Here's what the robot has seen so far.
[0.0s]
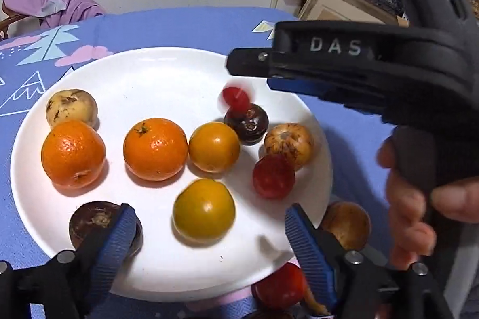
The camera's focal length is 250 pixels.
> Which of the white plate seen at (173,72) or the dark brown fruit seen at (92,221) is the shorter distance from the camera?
the dark brown fruit
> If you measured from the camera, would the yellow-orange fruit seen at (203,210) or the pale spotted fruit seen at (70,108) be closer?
the yellow-orange fruit
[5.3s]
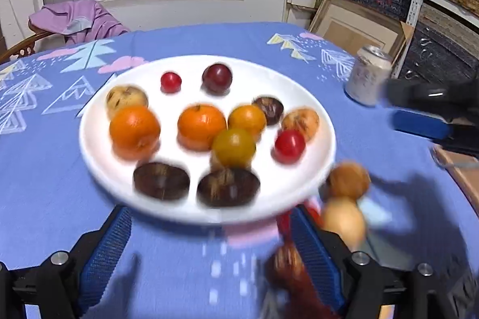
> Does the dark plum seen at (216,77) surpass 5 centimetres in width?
no
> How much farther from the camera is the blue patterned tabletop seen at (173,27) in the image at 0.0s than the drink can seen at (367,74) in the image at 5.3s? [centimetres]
7.5 centimetres
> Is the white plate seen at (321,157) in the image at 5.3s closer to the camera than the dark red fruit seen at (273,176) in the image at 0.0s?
no
